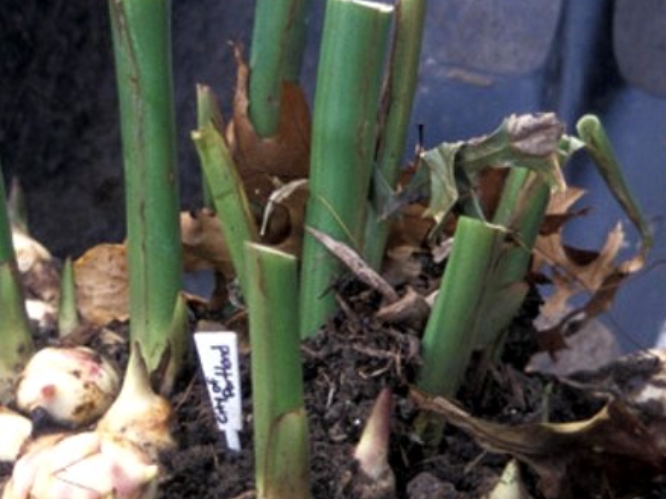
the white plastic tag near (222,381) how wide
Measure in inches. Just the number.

0.6

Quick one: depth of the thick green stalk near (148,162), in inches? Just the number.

42.7

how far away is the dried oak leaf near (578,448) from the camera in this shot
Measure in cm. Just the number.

109.2

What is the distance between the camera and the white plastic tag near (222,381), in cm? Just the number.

108.2

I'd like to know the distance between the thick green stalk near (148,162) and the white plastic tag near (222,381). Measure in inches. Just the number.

4.3

